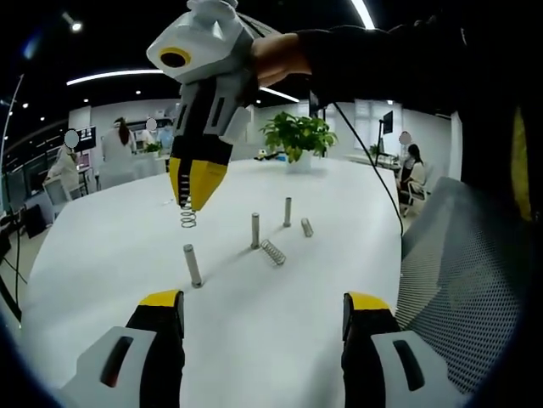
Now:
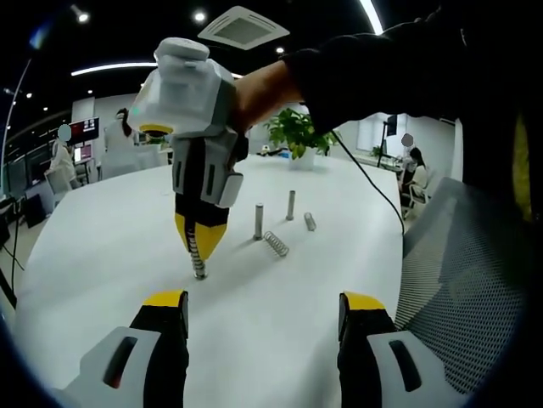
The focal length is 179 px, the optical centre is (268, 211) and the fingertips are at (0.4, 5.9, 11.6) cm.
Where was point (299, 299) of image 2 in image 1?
[297, 306]
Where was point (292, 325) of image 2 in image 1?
[291, 331]
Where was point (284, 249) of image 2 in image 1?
[282, 257]
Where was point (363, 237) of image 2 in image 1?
[363, 239]
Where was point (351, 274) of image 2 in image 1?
[350, 278]
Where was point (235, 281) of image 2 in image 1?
[233, 290]
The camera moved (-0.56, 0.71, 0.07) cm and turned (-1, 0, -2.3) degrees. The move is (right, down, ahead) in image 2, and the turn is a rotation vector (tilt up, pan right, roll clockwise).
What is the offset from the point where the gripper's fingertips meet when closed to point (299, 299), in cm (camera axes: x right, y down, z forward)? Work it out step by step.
In image 1: (297, 306)
Lens distortion: too large to triangulate
Depth by eye ~ 17.8 cm
Right of the camera ~ 3.4 cm
Down from the camera ~ 9.7 cm
Offset = (right, down, depth) - fingertips = (3.4, 9.7, 17.8) - (0.4, 5.9, 11.6) = (3.0, 3.8, 6.2) cm
Would closing now pinch that exact spot? no
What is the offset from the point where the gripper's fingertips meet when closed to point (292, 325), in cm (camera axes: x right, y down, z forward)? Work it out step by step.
In image 1: (291, 331)
Lens distortion: too large to triangulate
Depth by eye ~ 14.6 cm
Right of the camera ~ 2.3 cm
Down from the camera ~ 10.9 cm
Offset = (right, down, depth) - fingertips = (2.3, 10.9, 14.6) - (0.4, 5.9, 11.6) = (1.9, 5.0, 3.0) cm
Would closing now pinch that exact spot? no
